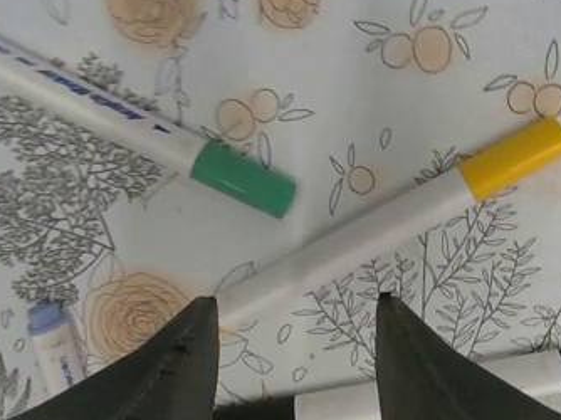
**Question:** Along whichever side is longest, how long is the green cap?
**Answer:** 3.1 cm

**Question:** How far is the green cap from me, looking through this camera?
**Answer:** 19.6 cm

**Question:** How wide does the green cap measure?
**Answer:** 1.2 cm

